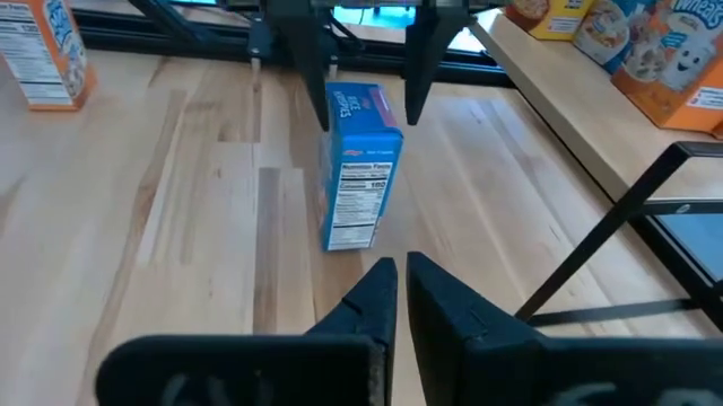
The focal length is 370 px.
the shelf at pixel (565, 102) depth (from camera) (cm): 26.1
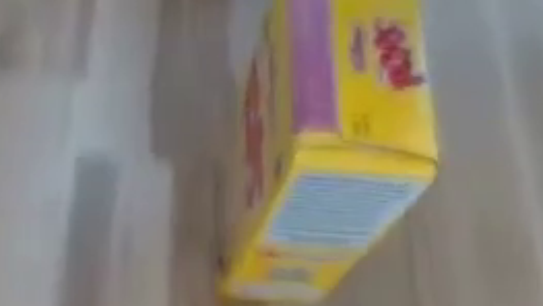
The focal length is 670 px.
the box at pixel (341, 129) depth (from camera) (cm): 18.3
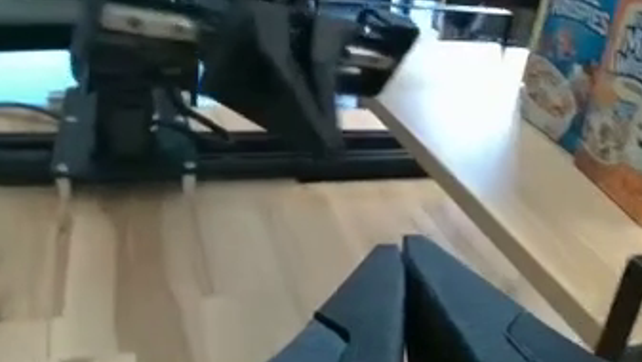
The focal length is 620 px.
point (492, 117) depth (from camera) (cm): 41.7
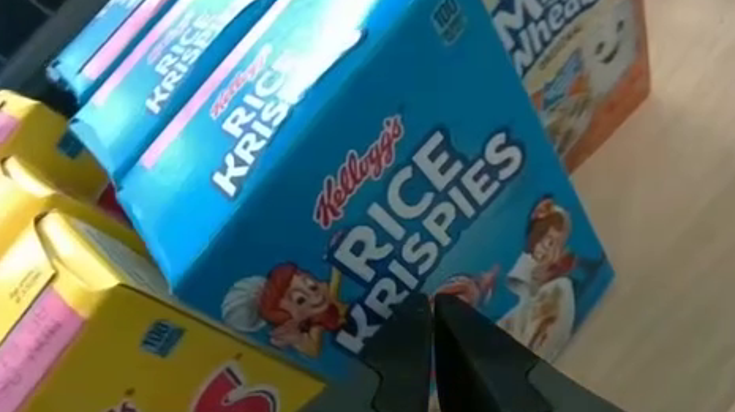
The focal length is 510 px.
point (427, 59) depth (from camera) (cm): 8.9
